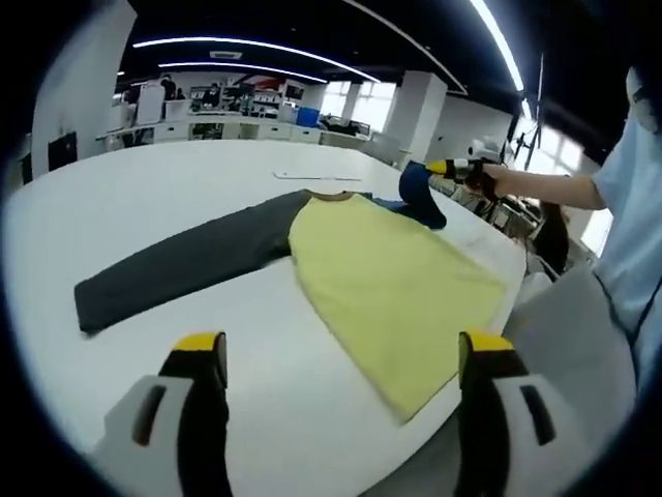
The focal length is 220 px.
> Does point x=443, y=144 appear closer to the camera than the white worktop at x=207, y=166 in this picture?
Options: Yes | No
No
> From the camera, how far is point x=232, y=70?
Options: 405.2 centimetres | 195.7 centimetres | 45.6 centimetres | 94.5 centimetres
405.2 centimetres
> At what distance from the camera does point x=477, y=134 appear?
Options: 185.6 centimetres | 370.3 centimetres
370.3 centimetres
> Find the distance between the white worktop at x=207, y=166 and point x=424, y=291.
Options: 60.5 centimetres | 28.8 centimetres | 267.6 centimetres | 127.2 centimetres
60.5 centimetres
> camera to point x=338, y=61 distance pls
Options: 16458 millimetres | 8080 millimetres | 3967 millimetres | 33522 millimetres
3967 millimetres
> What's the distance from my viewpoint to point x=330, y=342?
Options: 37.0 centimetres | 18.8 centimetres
18.8 centimetres
